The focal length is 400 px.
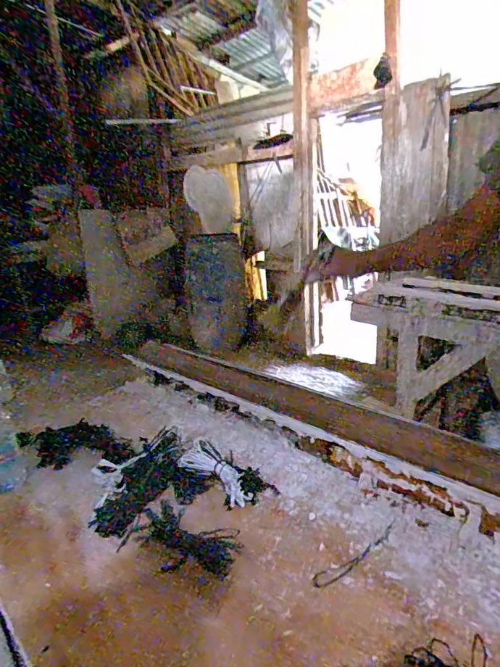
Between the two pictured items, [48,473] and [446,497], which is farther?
[48,473]

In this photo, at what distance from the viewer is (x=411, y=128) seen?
206.2 centimetres

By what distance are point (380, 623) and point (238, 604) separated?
15.2cm

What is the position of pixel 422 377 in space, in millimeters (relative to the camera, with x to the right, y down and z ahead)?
(645, 164, 1501)

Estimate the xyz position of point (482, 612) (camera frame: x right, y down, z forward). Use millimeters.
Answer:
(247, 298, 428)

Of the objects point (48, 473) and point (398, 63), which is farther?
point (398, 63)

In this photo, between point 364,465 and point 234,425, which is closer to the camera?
point 364,465

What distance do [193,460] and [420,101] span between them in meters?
2.076

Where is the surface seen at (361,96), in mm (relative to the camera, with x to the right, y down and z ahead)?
(658, -1401, 2380)

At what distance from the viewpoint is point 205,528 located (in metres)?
0.549

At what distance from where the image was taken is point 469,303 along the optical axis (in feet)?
4.375

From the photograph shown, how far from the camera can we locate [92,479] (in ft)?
1.951

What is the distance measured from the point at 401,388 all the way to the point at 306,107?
1.911 meters

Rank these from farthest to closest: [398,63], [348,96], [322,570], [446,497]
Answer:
[348,96] → [398,63] → [446,497] → [322,570]

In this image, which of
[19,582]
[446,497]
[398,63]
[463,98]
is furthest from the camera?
[398,63]

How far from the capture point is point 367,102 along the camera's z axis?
94.59 inches

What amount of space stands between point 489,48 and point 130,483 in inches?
92.99

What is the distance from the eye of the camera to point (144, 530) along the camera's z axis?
0.541m

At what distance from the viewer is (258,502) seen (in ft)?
1.940

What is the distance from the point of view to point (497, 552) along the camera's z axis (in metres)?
0.489

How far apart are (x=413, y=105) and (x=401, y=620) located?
88.08 inches

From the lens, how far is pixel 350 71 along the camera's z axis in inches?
89.23

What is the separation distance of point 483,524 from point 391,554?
5.00 inches
